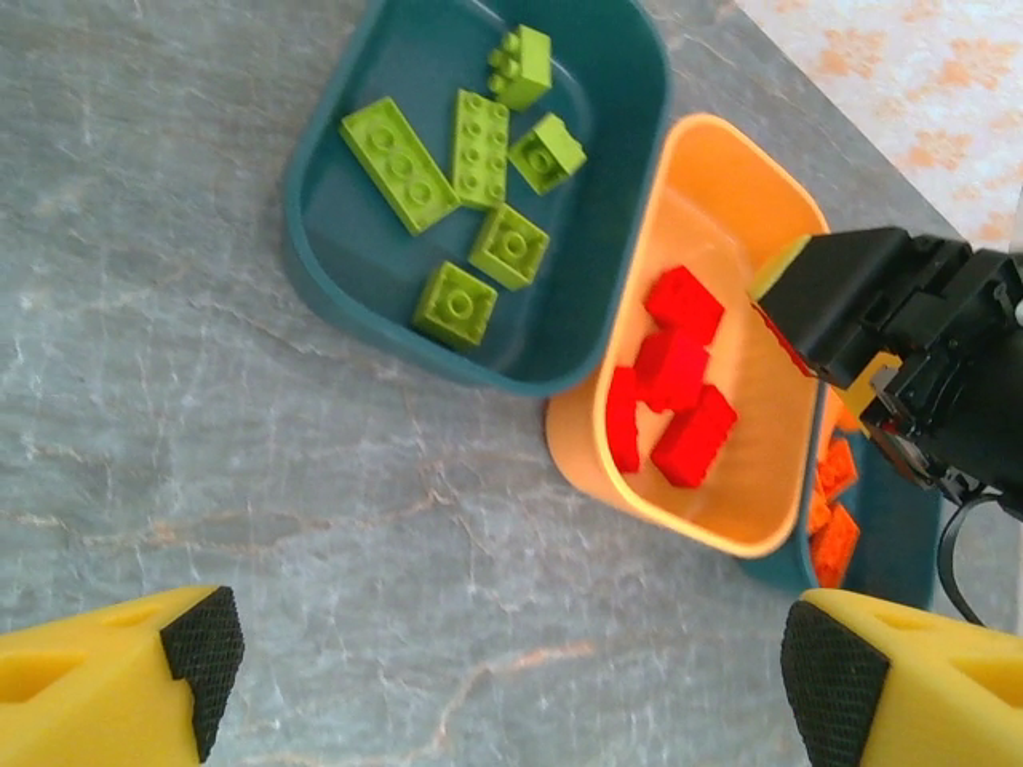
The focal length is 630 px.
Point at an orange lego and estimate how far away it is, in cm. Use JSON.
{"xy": [836, 472], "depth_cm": 46.2}
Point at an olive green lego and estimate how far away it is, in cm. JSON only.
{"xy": [386, 144], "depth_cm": 32.0}
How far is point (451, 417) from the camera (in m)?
0.335
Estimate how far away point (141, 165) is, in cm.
27.2
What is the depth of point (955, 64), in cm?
50.9
